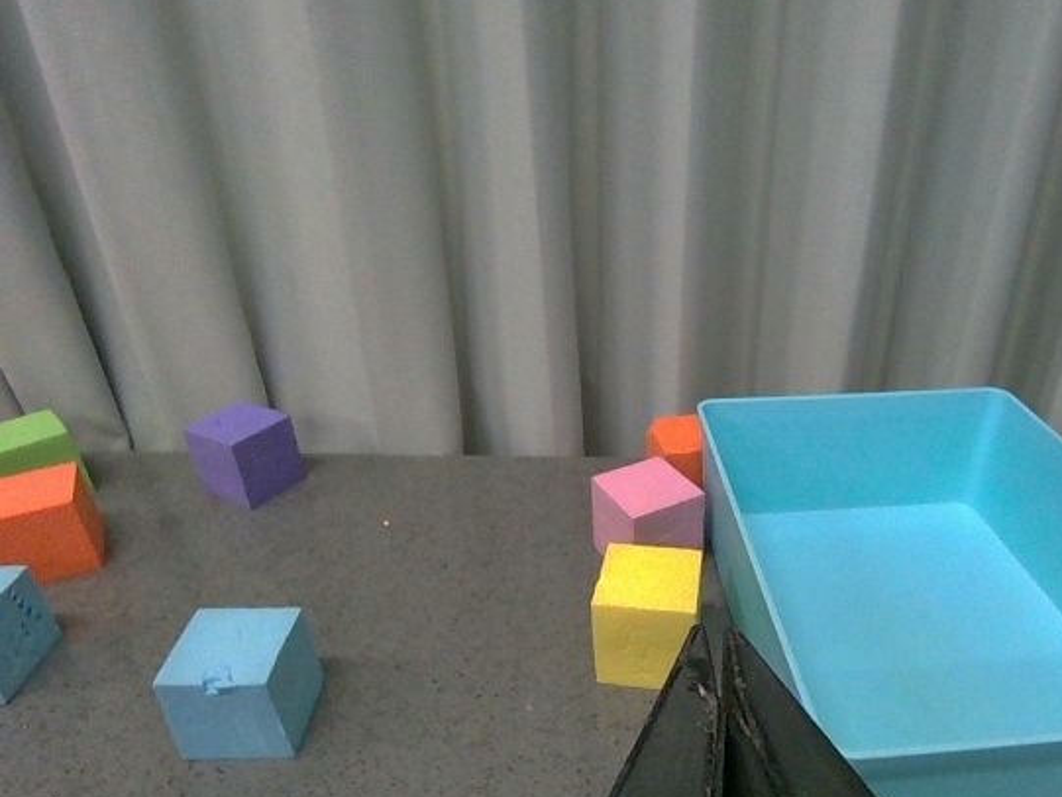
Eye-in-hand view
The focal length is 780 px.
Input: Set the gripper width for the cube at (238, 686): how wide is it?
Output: approx. 8.7 cm
